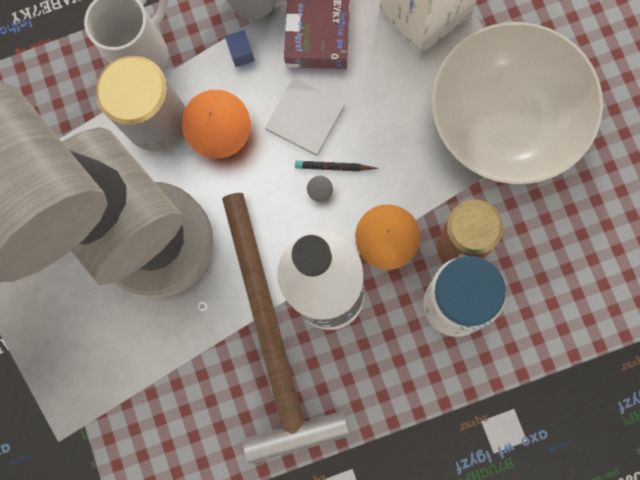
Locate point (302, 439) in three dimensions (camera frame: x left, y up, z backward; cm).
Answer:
(1.8, -20.8, -88.7)

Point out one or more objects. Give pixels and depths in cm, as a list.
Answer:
- ball (319, 188): 92.7 cm
- tile (305, 116): 96.2 cm

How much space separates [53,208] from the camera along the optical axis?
0.56 metres

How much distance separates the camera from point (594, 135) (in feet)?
2.93

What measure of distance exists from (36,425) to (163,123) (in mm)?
969

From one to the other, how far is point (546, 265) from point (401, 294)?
161 mm

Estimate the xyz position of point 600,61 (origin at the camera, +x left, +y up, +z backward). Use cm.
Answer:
(-31.8, 20.2, -96.4)

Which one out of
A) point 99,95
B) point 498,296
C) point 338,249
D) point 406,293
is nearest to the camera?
point 338,249

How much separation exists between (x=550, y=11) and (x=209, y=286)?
1.639ft

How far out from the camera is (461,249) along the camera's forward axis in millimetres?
806

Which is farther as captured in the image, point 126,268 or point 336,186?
point 336,186

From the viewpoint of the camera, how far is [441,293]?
789 millimetres

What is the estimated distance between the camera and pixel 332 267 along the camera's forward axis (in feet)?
2.23

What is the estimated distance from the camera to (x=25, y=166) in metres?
0.56

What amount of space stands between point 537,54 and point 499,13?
75mm

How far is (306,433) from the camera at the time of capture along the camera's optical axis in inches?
34.94

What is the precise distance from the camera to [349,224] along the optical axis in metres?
0.95
